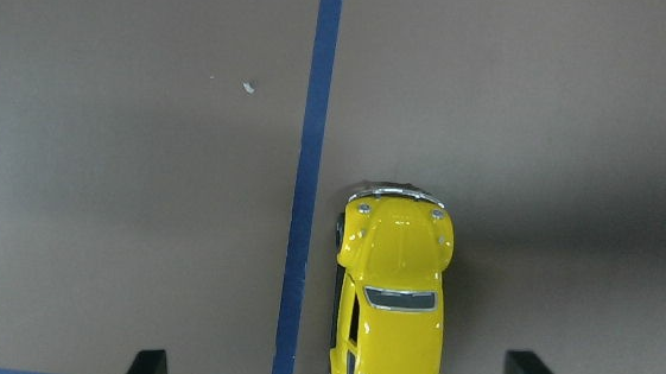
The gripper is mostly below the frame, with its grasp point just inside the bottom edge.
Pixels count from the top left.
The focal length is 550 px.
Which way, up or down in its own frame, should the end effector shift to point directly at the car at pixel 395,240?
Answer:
For pointing at the car at pixel 395,240, the required vertical shift in the gripper's own frame is up.
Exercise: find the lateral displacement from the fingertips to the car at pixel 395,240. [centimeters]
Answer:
For the car at pixel 395,240: 2.8 centimeters to the right.
